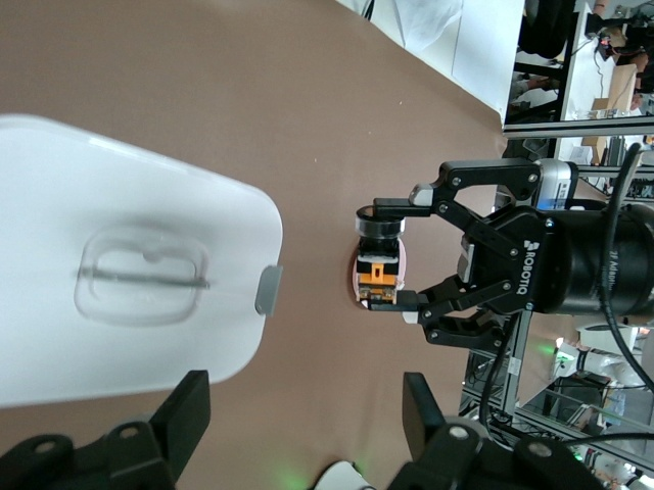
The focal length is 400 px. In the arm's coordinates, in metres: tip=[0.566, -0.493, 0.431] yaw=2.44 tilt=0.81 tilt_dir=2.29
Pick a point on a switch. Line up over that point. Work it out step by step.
Switch: at (376, 267)
Spot straight below the gripper: (96, 279)
Gap right in the image ≈ 0.116 m
Gap up in the image ≈ 0.026 m
Image right, in the arm's axes = (cos(yaw), sin(yaw)) = (cos(2.44), sin(2.44)) = (-0.764, 0.645)
Image up, in the arm's axes = (-sin(yaw), cos(yaw)) = (-0.645, -0.764)
Move = gap right × image right + gap up × image up = 0.116 × (-0.764, 0.645) + 0.026 × (-0.645, -0.764) = (-0.105, 0.055) m
Target = tip + move = (0.566, -0.493) + (-0.105, 0.055) = (0.461, -0.438) m
Length of the move = √((-0.105)² + 0.055²) = 0.119 m
Lined up already (within 0.02 m)? 0.119 ≥ 0.02, so no
